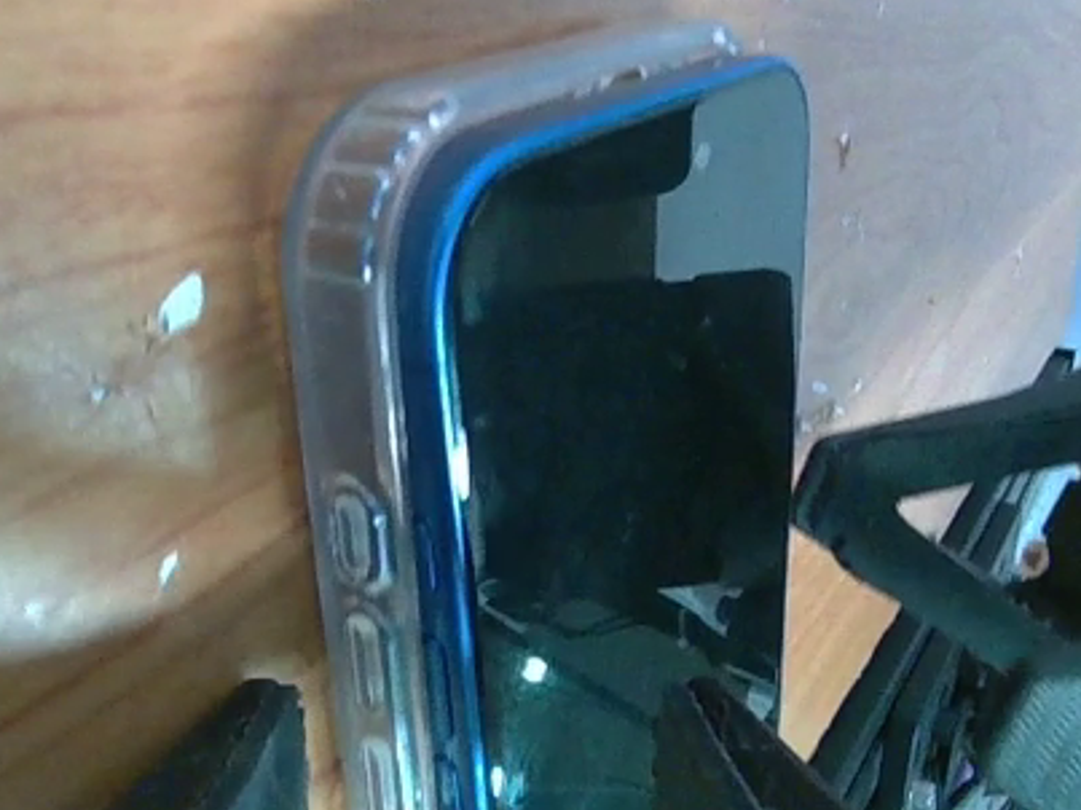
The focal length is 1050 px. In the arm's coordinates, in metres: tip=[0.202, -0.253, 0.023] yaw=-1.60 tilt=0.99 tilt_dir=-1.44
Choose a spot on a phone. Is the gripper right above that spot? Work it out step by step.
Phone: at (543, 242)
Going straight down, the gripper lands at: (481, 744)
Error right in the image ~ 0.009 m
Error up in the image ~ 0.044 m
Image right, in the arm's axes = (cos(yaw), sin(yaw)) = (cos(-1.60), sin(-1.60)) = (-0.029, -1.000)
Image up, in the arm's axes = (-sin(yaw), cos(yaw)) = (1.000, -0.029)
Move = error right * image right + error up * image up = 0.009 * (-0.029, -1.000) + 0.044 * (1.000, -0.029) = (0.044, -0.010) m
Target = tip + move = (0.202, -0.253) + (0.044, -0.010) = (0.246, -0.263) m
Distance to move = sqrt(0.044**2 + (-0.010)**2) = 0.045 m
Lined up (within 0.02 m)? 0.045 >= 0.02, so no
